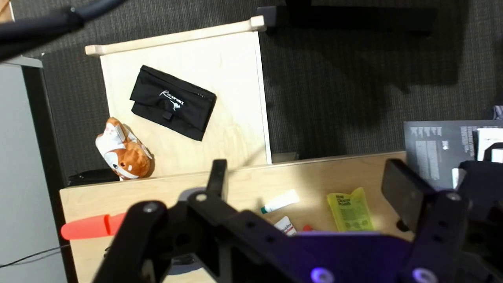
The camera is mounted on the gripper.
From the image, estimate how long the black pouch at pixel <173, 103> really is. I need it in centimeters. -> 16.7 cm end to end.
